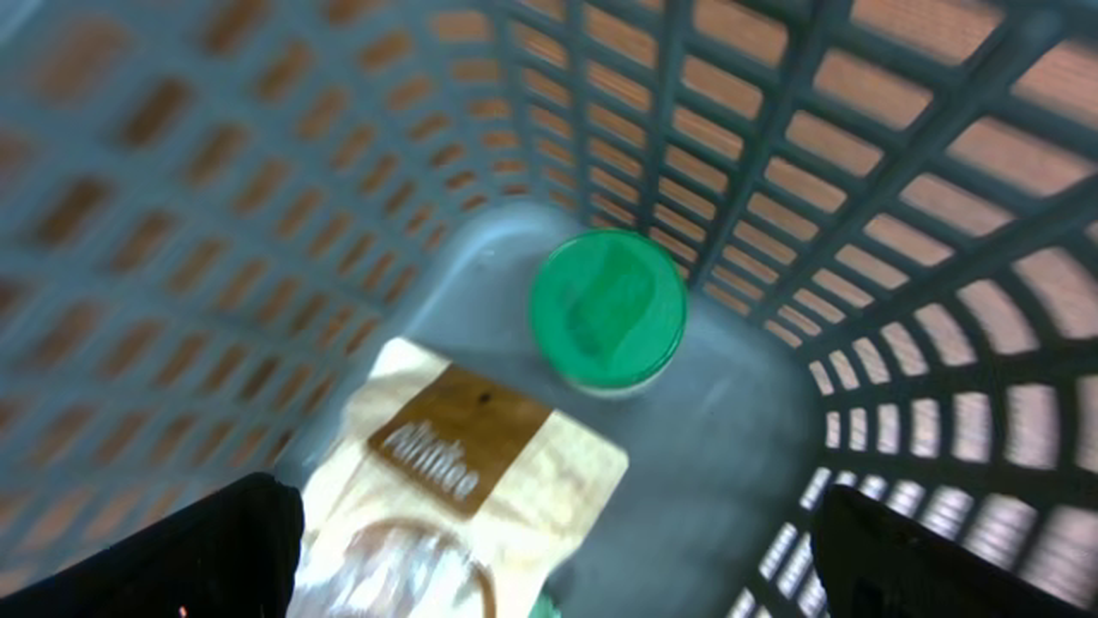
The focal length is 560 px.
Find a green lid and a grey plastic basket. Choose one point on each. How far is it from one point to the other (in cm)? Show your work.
Green lid: at (608, 302), depth ≈ 22.0 cm
Grey plastic basket: at (302, 172), depth ≈ 21.2 cm
Difference in the image plane ≈ 12.7 cm
Depth difference = 22.0 - 21.2 = 0.8 cm
Distance = √(difference in the image plane² + depth difference²) = √(12.7² + 0.8²) = 12.7 cm
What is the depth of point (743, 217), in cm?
21.8
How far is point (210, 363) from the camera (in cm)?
22.4
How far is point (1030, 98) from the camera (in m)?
0.118
